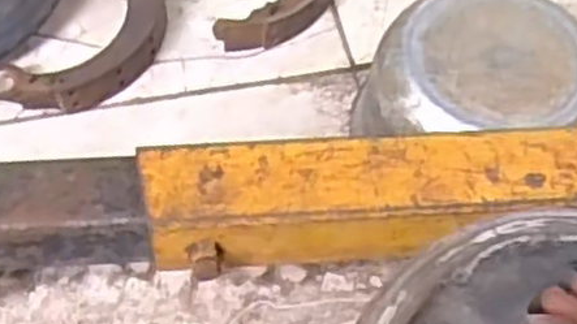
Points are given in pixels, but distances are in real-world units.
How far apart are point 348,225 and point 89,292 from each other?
0.261 metres

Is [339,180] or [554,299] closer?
[554,299]

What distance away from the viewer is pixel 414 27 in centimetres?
77.6

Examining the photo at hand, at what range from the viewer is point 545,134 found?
0.679m

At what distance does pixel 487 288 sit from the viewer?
0.444m

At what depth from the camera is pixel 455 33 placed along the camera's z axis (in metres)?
0.774

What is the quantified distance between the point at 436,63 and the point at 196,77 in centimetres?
26.2

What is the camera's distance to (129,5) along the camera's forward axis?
91.3cm

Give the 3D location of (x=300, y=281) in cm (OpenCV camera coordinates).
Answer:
(1.0, 10.6, 77.6)

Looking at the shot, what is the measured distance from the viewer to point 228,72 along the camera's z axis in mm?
902

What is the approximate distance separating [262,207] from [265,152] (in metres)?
0.046

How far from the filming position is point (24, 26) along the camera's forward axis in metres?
0.896

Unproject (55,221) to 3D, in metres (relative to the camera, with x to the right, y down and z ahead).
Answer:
(-0.164, 0.042, 0.621)

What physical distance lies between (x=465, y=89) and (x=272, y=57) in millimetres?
240

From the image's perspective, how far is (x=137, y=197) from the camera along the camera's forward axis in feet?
2.069

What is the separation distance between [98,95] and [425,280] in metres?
0.519

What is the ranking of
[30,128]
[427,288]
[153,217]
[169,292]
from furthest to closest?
[30,128]
[169,292]
[153,217]
[427,288]

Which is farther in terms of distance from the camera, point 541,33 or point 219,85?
point 219,85

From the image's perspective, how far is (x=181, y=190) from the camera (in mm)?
628

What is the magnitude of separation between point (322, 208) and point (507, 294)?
20.2 cm

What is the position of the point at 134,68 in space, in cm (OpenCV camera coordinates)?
(-15.1, -9.2, 87.6)

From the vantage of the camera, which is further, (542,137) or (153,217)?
(542,137)

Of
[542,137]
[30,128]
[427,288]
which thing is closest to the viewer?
[427,288]
